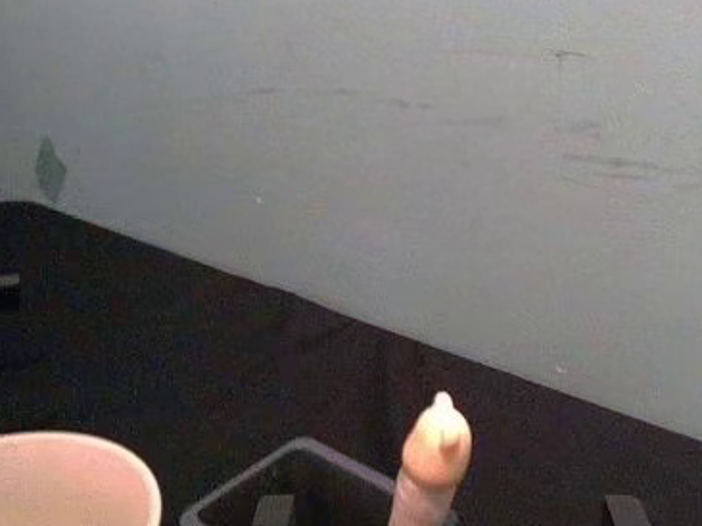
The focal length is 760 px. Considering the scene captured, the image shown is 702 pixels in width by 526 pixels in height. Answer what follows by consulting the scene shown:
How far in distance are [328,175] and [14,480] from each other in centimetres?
32.4

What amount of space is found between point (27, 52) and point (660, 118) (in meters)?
0.67

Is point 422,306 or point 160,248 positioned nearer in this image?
point 422,306

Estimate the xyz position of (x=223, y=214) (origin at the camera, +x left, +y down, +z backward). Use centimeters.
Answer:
(11.3, -4.3, -68.9)

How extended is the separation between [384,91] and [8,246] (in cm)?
45.2

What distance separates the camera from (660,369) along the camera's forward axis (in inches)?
17.82

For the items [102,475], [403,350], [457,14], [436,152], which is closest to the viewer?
[102,475]

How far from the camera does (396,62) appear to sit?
51.7cm

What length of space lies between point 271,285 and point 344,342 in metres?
0.13

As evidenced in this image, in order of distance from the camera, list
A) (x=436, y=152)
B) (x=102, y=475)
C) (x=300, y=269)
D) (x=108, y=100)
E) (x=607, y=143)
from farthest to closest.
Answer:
(x=108, y=100) → (x=300, y=269) → (x=436, y=152) → (x=607, y=143) → (x=102, y=475)

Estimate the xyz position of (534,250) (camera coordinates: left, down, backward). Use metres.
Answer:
(-0.121, -0.008, -0.489)

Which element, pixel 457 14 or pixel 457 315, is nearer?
pixel 457 14

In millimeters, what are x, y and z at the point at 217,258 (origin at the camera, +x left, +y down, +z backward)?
(122, -4, -716)

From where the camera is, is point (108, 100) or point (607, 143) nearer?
point (607, 143)

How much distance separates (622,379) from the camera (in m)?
0.47

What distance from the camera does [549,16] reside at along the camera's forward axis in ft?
1.43

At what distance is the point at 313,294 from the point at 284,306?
3.0 cm

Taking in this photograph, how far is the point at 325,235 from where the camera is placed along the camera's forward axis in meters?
0.61

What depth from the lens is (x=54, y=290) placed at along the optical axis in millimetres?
675

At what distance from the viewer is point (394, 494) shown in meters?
0.20

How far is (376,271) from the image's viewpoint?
1.924 feet

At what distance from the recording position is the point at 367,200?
0.57 metres

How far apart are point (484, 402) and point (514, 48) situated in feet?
0.73
